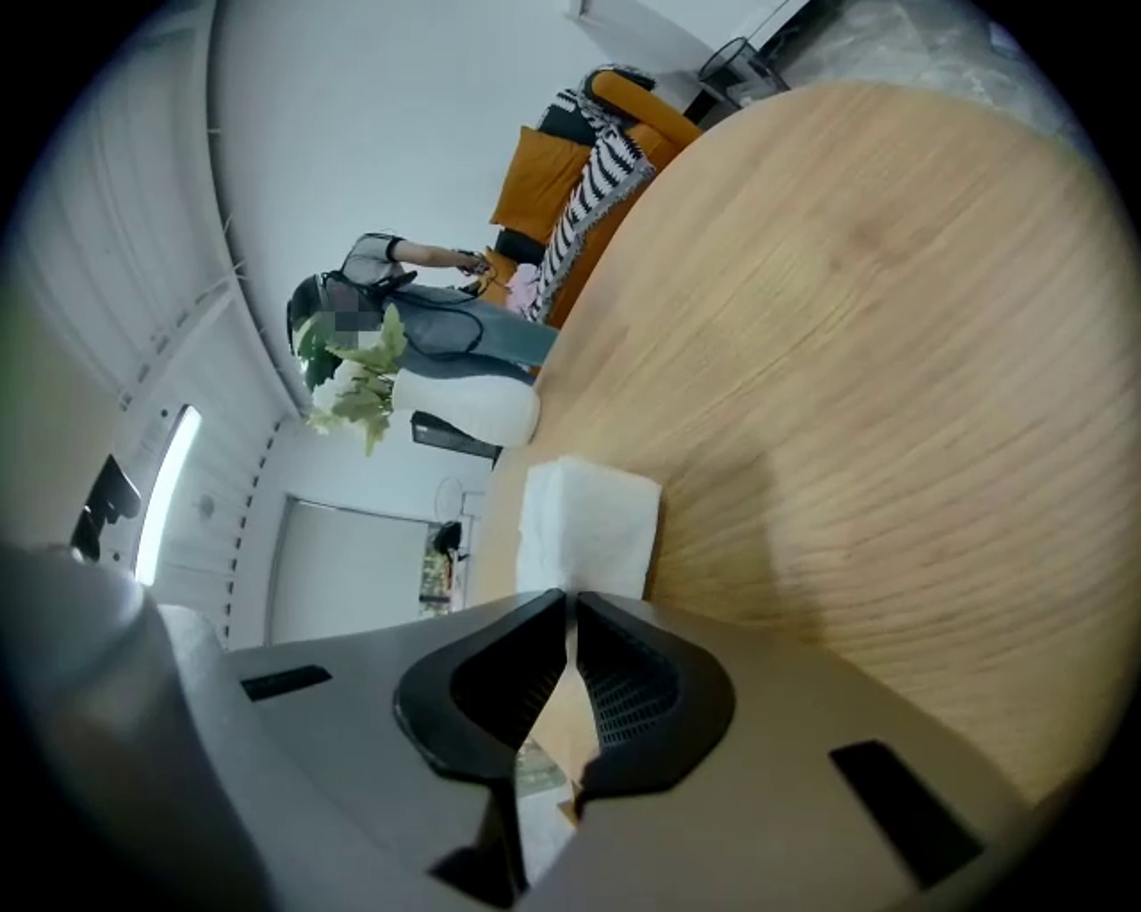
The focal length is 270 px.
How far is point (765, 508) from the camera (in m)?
0.086
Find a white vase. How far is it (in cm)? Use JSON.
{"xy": [492, 410], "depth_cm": 35.1}
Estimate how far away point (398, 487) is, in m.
2.798
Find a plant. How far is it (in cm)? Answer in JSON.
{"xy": [350, 382], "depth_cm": 28.9}
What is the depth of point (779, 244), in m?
0.083
